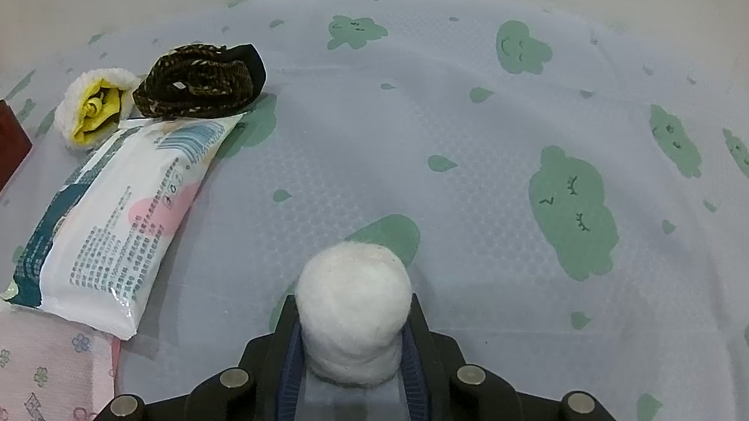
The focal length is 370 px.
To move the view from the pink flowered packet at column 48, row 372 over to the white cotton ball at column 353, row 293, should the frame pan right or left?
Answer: right
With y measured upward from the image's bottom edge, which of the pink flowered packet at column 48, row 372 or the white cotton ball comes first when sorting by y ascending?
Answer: the pink flowered packet
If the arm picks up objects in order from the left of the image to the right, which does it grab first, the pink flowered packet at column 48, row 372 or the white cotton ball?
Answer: the pink flowered packet
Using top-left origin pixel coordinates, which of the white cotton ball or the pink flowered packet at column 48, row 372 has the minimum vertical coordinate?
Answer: the white cotton ball
